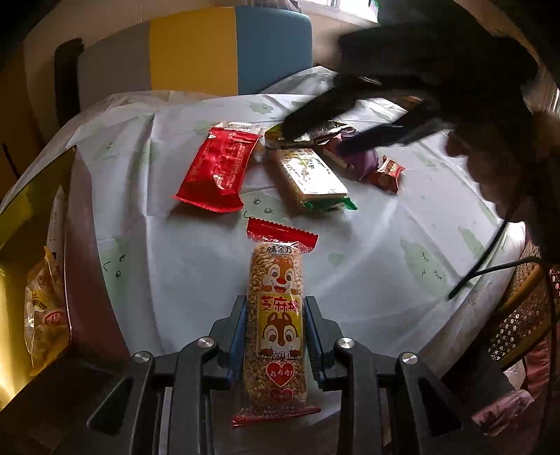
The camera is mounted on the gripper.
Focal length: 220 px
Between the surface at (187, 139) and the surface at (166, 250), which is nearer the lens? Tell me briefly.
Looks like the surface at (166, 250).
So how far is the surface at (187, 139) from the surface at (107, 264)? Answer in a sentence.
The distance is about 200mm.
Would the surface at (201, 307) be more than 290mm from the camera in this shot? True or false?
False
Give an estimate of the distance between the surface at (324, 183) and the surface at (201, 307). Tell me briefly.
Straight line: 143mm.
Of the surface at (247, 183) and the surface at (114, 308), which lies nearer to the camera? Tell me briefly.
the surface at (114, 308)
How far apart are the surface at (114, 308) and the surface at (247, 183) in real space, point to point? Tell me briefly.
~163mm
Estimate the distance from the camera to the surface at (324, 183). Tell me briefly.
Depth: 185mm.
